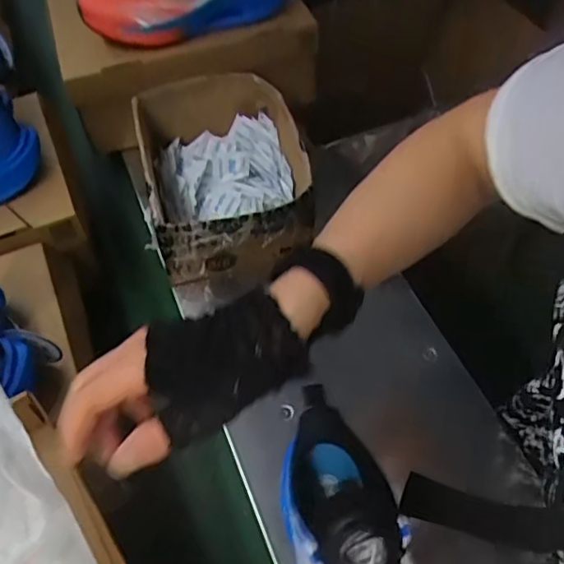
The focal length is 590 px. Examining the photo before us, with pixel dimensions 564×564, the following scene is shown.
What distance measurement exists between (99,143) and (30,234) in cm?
20.4

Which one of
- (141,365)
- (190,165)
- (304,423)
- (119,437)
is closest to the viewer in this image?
(141,365)

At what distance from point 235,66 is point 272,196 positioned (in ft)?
0.53

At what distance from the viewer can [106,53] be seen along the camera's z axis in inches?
25.97

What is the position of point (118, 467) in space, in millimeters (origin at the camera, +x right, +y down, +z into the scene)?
(-86, 97, 310)

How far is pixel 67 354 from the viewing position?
1.603ft

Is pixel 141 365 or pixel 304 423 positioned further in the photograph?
pixel 304 423

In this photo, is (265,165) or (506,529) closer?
(506,529)

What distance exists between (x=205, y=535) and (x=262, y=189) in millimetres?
363

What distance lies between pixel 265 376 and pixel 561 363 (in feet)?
0.47

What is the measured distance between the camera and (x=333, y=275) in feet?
1.16

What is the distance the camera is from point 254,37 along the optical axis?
690 millimetres

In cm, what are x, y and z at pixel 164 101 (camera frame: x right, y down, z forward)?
(-13.6, -20.8, 67.8)

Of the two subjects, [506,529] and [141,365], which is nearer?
[141,365]

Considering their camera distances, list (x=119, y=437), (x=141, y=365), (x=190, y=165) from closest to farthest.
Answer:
(x=141, y=365), (x=119, y=437), (x=190, y=165)

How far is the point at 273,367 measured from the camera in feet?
1.02

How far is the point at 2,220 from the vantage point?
0.56m

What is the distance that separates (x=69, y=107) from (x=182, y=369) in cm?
49.7

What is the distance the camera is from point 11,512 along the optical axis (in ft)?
1.05

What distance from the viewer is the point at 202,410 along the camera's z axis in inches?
12.19

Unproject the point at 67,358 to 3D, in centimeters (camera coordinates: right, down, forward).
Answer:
(-17.7, 6.3, 48.6)

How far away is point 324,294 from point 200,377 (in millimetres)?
83

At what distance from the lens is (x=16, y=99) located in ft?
2.27
